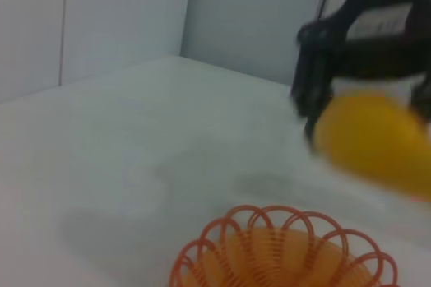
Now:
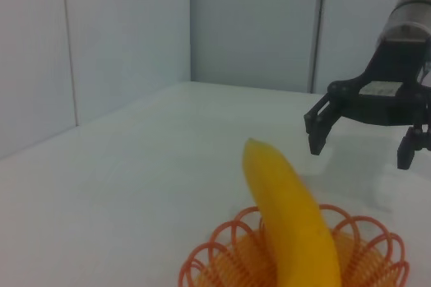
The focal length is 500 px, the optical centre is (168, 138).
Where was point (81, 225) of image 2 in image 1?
[58, 195]
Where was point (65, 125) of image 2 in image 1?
[47, 83]
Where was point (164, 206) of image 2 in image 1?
[145, 186]
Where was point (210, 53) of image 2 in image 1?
[203, 30]
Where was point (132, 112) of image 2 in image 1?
[118, 79]
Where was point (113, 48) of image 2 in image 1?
[109, 10]
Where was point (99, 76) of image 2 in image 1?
[89, 37]
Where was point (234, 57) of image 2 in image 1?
[228, 39]
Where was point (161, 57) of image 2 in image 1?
[154, 27]
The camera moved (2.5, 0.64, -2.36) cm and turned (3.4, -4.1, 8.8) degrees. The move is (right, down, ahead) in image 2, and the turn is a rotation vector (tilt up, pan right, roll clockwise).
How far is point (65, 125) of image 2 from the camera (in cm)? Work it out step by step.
Match in image 1: (47, 83)
Lens distortion: small
With the camera's turn undone = (47, 83) rotated by (-3.4, 4.1, -8.8) degrees = (80, 129)
Parallax in x = 80 - 65 = 15 px
Pixels from centre = 80 - 168 = -88 px
Depth = (focal length * move right - pixels from centre * move ahead) / parallax = (500 * 2.5 - (-88) * (-2.36)) / 15 = (1250 - 207.68) / 15 = 1042.32 / 15 = 69.5 cm
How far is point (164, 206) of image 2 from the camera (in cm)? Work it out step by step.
Match in image 1: (145, 186)
Lens distortion: small
With the camera's turn undone = (145, 186) rotated by (-3.4, 4.1, -8.8) degrees = (191, 216)
Parallax in x = 191 - 164 = 27 px
Pixels from centre = 191 - 168 = 23 px
Depth = (focal length * move right - pixels from centre * move ahead) / parallax = (500 * 2.5 - 23 * (-2.36)) / 27 = (1250 - (-54.28)) / 27 = 1304.28 / 27 = 48.3 cm
